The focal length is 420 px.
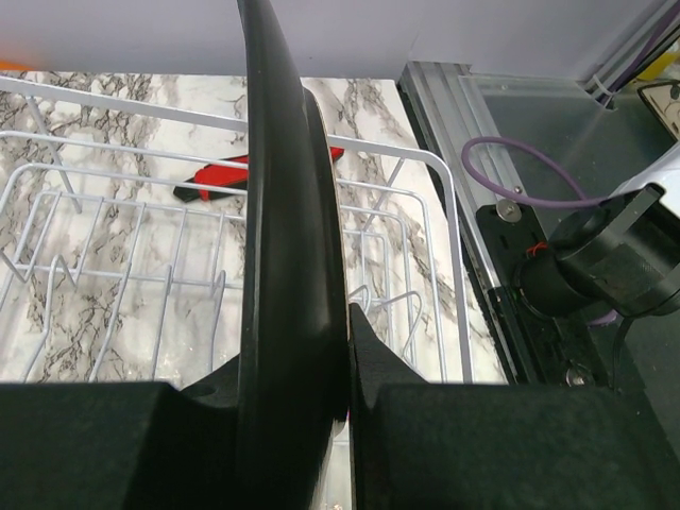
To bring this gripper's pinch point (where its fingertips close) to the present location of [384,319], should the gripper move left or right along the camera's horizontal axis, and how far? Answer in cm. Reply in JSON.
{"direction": "right", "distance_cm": 4.2}

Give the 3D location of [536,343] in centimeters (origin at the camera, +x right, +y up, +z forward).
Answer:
(17.9, -7.7, 38.3)

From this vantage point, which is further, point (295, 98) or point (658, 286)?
point (658, 286)

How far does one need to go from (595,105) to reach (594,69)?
5.0 centimetres

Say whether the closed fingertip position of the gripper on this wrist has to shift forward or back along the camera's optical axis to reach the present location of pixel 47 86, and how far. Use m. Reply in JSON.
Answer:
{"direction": "forward", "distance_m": 0.091}

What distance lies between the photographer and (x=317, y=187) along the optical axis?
97 mm

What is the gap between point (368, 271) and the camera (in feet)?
1.243

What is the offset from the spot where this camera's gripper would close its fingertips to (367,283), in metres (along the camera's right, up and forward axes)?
(0.028, -0.002, 0.224)

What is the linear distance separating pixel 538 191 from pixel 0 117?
53.2cm

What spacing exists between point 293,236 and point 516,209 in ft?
1.386

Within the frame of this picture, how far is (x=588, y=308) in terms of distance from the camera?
41.4cm

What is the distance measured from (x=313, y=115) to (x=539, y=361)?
351 mm

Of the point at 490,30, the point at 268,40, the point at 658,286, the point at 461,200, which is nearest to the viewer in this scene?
the point at 268,40

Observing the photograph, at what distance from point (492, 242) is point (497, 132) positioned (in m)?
0.163

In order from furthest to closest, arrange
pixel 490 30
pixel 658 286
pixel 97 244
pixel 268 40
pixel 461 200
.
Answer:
pixel 490 30, pixel 461 200, pixel 97 244, pixel 658 286, pixel 268 40

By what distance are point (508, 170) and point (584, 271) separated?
0.685 feet

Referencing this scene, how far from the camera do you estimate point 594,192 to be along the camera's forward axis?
50.1cm

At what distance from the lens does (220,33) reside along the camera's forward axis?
1.362ft

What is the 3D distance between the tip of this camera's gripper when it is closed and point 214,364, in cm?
19.4

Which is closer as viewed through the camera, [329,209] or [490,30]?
[329,209]

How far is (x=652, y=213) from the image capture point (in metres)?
0.285

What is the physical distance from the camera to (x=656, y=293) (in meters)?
0.284

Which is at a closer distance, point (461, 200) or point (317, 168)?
point (317, 168)

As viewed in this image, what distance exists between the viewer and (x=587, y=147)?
1.757ft

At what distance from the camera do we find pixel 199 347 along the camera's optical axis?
0.312 m

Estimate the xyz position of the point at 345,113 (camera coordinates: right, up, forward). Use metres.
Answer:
(0.003, 0.160, 0.454)

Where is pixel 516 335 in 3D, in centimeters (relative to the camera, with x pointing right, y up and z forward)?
(16.2, -7.0, 38.5)
